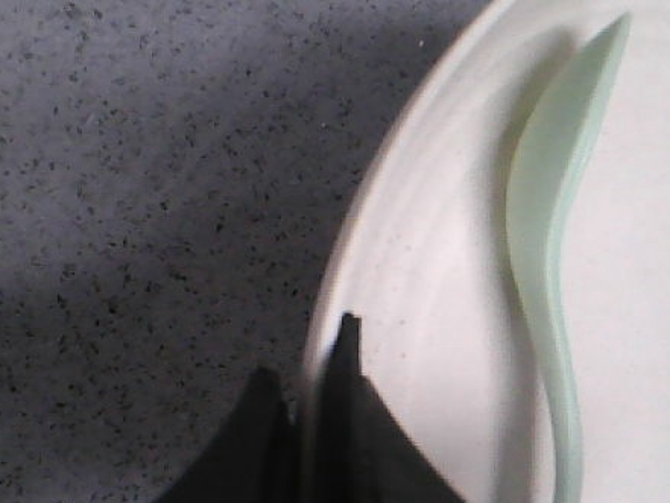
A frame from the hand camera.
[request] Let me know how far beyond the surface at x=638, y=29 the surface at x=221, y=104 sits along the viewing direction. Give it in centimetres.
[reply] 9
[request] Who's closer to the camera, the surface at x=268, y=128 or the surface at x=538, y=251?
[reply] surface at x=538, y=251
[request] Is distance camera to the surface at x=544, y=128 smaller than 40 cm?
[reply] yes
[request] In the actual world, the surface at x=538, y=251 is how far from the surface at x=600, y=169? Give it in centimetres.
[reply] 3
